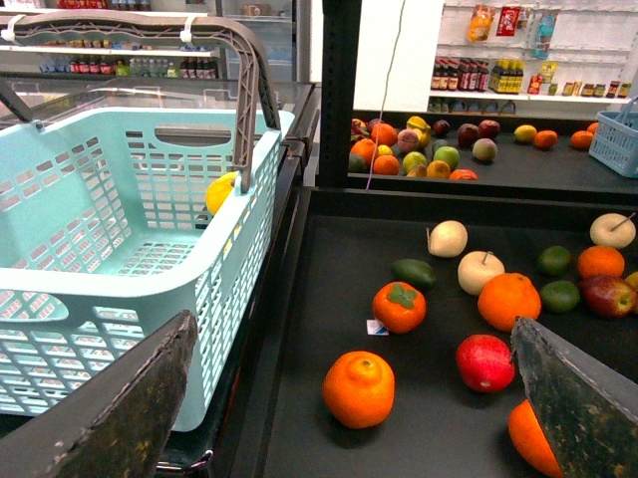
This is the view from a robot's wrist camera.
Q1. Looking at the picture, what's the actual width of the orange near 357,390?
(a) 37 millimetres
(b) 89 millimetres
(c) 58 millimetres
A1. (b)

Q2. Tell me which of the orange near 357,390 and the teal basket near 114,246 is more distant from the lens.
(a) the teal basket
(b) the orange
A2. (a)

